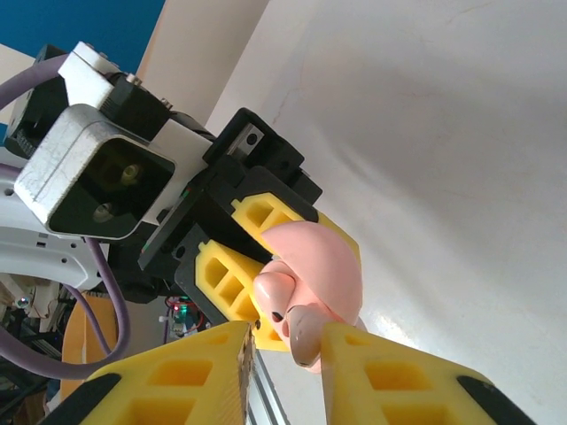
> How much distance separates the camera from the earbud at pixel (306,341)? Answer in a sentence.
The distance from the camera to the earbud at pixel (306,341) is 9.8 cm.
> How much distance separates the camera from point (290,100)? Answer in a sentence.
The distance from the camera to point (290,100) is 44.7 cm.
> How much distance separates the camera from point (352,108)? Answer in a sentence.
The distance from the camera to point (352,108) is 35.7 cm.
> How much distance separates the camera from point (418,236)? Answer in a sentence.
The distance from the camera to point (418,236) is 26.8 cm.
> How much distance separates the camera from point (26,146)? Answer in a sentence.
The distance from the camera to point (26,146) is 19.4 cm.
